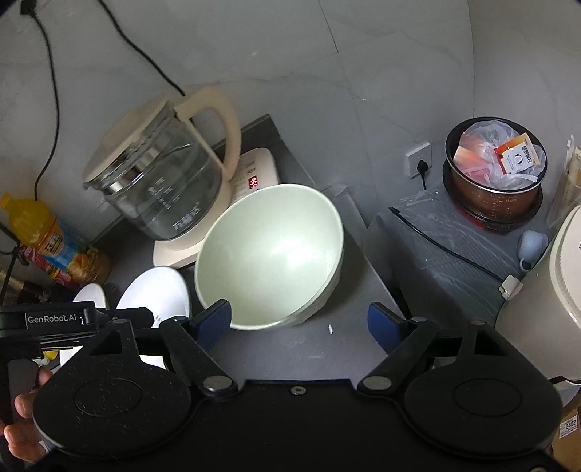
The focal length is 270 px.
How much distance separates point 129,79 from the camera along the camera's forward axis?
31.5cm

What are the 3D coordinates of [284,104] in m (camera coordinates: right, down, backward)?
(-0.011, -0.232, -0.441)

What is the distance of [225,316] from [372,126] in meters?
0.53

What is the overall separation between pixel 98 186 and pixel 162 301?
0.18m

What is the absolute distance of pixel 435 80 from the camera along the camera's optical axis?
1.569 ft

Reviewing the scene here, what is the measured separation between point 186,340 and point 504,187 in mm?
498

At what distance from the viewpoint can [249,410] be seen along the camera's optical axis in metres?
0.05

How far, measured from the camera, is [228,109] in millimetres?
329

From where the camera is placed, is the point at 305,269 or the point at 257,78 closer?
the point at 305,269

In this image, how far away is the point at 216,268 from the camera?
27.8 cm

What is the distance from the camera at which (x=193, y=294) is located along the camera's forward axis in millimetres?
342

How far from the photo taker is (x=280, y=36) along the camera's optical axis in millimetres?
351

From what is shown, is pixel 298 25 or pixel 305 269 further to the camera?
pixel 298 25

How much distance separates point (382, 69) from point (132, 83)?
44.9cm

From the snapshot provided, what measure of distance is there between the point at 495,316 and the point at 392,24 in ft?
1.87

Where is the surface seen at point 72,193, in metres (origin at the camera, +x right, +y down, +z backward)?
(-0.421, -0.084, -0.394)

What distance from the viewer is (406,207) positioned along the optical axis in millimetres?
561

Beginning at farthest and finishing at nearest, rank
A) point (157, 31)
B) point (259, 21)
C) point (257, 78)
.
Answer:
1. point (257, 78)
2. point (259, 21)
3. point (157, 31)

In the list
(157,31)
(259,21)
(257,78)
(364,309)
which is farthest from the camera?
(257,78)

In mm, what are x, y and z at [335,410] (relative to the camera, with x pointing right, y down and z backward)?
(9, 37, -48)

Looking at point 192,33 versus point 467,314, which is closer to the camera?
point 192,33

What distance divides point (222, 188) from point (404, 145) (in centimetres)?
46.4

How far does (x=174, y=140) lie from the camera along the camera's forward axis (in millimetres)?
276
